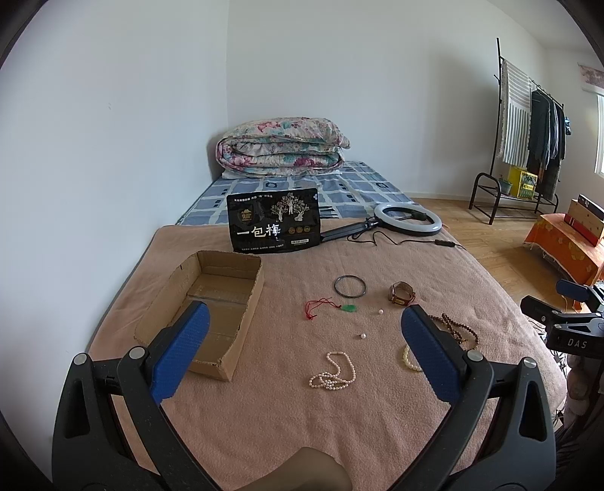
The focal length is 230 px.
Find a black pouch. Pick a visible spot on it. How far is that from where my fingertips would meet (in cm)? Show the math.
Where the fingertips would meet: pixel (302, 298), depth ≈ 13.1 cm
Black pouch: pixel (279, 220), depth ≈ 59.5 cm
Forward = object depth − fingertip depth = 59.5 − 13.1 = 46.4 cm
Right of the fingertips ≈ -5.9 cm
Down from the fingertips ≈ -7.9 cm
Distance = √(forward² + right² + down²) = √(46.4² + (-5.9)² + (-7.9)²) = 47.4 cm
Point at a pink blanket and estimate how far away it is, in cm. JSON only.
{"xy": [242, 426], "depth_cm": 23.0}
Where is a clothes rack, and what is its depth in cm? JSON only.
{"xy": [493, 190], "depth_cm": 153.5}
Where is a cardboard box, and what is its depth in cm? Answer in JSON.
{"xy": [227, 282], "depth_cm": 48.8}
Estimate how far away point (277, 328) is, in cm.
39.0
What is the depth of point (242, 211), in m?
0.567
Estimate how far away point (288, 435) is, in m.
0.224
